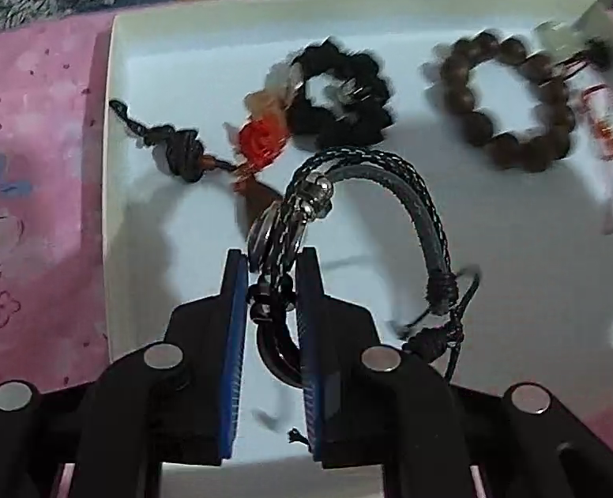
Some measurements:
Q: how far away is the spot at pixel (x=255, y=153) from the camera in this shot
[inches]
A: 9.1 in
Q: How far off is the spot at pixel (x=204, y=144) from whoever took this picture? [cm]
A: 23.3 cm
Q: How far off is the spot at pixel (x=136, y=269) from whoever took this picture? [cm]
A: 20.7 cm
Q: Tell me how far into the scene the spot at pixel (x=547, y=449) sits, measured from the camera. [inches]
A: 2.4 in
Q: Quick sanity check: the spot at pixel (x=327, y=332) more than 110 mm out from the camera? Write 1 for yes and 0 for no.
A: 0
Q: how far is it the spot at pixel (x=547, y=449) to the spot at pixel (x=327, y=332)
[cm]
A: 4.5 cm
